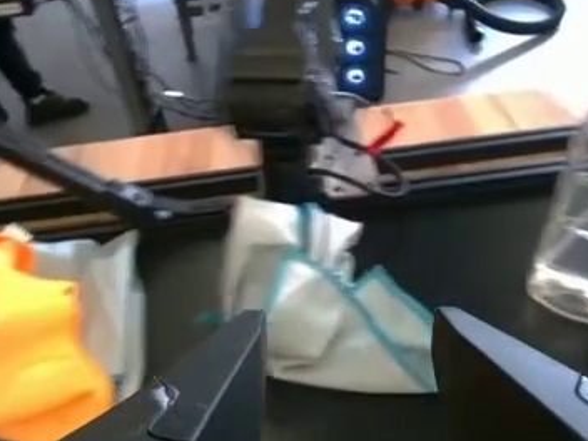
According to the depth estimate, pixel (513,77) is 237.4 cm from the camera.
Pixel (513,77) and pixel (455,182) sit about 208.8 cm from each other.
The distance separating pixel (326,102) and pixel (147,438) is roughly 42.9 cm.
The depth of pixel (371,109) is 66.5 cm.
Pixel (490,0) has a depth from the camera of 289.9 cm.
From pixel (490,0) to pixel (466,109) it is 261.2 cm.
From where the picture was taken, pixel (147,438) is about 5.8 cm away.
